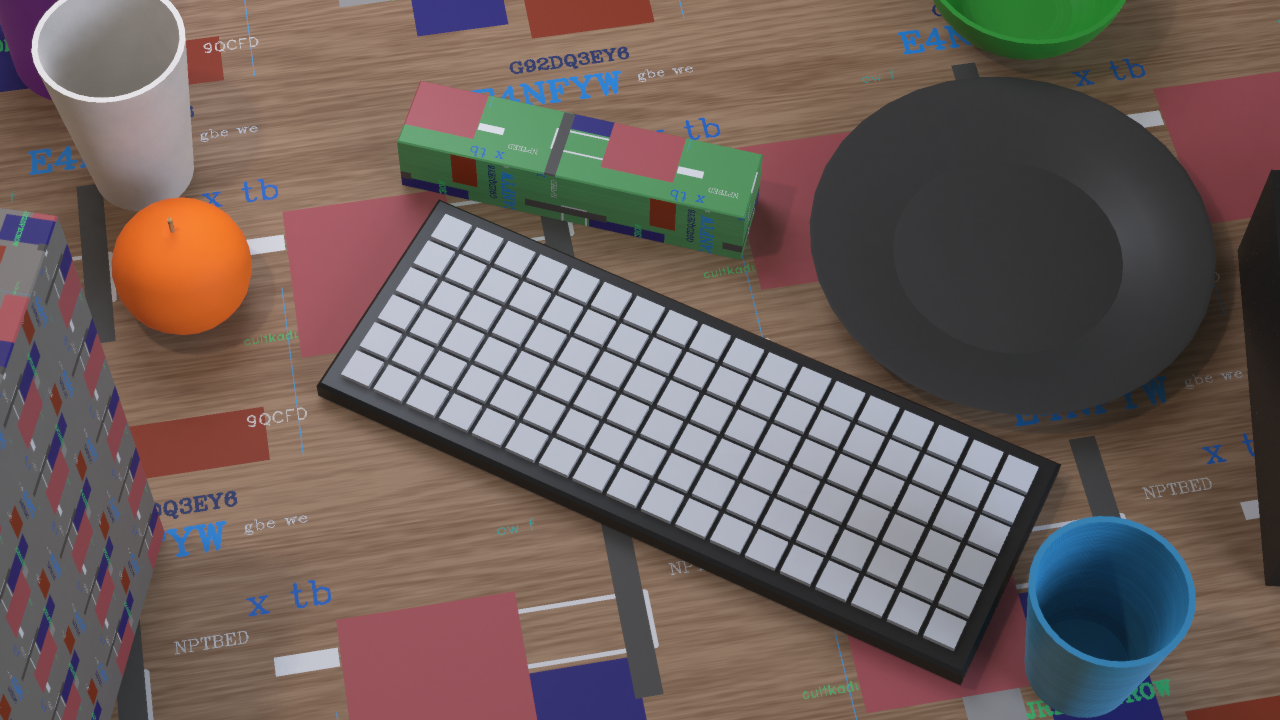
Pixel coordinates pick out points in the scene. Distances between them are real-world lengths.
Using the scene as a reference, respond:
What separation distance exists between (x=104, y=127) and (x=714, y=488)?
35.9cm

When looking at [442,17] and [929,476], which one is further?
[442,17]

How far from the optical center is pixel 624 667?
116.9cm

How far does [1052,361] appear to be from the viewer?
4.113ft

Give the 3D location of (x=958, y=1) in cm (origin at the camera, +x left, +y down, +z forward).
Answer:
(-18.2, -20.5, 137.6)

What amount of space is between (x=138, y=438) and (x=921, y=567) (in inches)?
15.81

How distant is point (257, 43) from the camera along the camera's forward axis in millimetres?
1361

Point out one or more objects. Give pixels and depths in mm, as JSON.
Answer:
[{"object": "plate", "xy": [1012, 245], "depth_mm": 1294}]

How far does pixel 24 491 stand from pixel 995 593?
0.474 metres

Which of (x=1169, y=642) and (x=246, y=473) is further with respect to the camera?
(x=246, y=473)

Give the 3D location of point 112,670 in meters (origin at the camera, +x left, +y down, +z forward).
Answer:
(0.250, 0.147, 1.141)

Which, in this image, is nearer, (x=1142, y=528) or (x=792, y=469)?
(x=1142, y=528)

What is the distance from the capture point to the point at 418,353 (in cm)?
123.8

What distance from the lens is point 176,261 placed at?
3.971 ft

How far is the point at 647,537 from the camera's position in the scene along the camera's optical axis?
119.5cm

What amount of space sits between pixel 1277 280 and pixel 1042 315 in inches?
4.94

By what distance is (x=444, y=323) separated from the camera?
1248 mm

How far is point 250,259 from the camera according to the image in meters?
1.246
